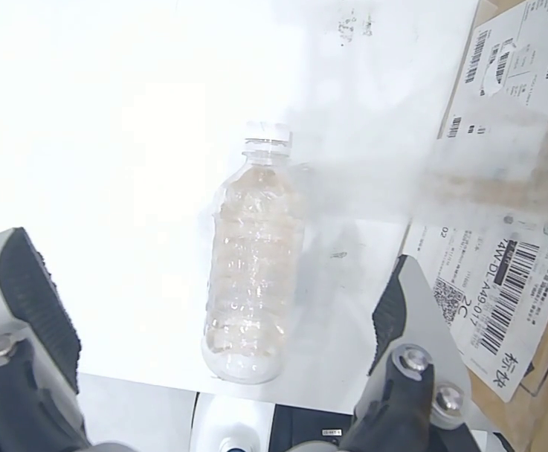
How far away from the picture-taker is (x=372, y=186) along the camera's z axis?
0.940 feet

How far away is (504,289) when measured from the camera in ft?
0.60

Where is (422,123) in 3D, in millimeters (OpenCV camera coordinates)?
(108, -75, 279)

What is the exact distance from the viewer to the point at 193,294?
0.29 m

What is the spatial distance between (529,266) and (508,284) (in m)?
0.01

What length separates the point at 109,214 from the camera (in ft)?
0.90

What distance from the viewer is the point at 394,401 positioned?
8.1cm

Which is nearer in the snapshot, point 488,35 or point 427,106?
point 488,35

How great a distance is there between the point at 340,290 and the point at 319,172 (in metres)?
0.10

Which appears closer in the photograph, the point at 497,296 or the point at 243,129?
the point at 497,296

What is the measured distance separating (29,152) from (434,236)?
1.016 feet

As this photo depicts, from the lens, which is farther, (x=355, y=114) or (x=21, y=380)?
(x=355, y=114)

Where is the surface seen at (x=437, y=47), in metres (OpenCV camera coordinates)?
(0.114, -0.125, 0.269)

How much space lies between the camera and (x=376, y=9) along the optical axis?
0.26m

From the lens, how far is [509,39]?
0.22 metres

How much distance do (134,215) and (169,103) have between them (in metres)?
0.09

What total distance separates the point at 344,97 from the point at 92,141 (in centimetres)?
19.3

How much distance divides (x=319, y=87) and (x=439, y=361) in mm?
218

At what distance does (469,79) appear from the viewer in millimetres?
253

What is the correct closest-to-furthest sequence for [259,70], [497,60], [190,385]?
[497,60] → [259,70] → [190,385]

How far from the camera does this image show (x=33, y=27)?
0.24 meters

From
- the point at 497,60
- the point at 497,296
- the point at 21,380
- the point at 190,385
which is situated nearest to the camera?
the point at 21,380

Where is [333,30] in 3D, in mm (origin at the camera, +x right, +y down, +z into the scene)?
(41, -137, 260)
